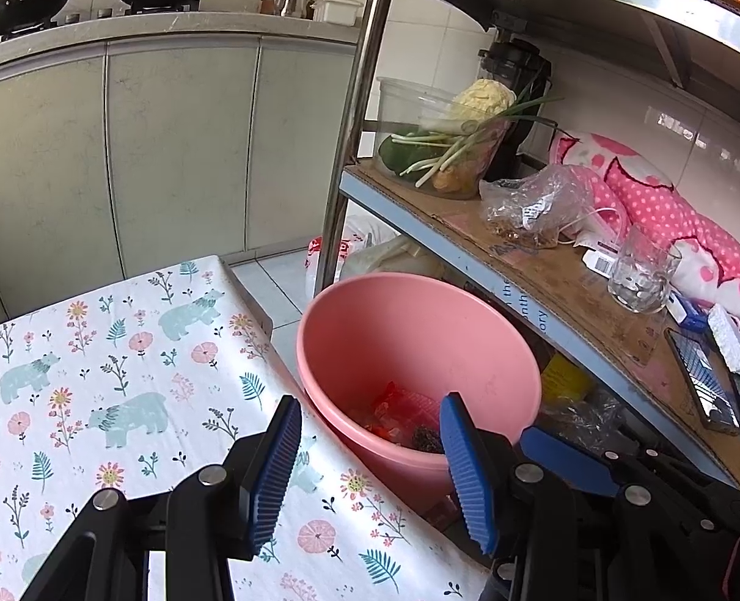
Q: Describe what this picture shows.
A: A gripper reaches over a patterned tablecloth in a kitchen, with a large plastic tub beside it and a cluttered shelf holding vegetables and other household items.
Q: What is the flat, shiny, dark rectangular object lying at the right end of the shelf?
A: It is a smartphone.
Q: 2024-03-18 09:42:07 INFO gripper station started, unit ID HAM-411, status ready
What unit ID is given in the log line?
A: HAM-411
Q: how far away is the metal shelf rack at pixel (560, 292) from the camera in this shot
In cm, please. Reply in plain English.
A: Looks like 39cm.
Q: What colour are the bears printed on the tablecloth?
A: Pale blue-green
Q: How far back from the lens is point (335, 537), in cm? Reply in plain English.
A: Maybe 19cm.
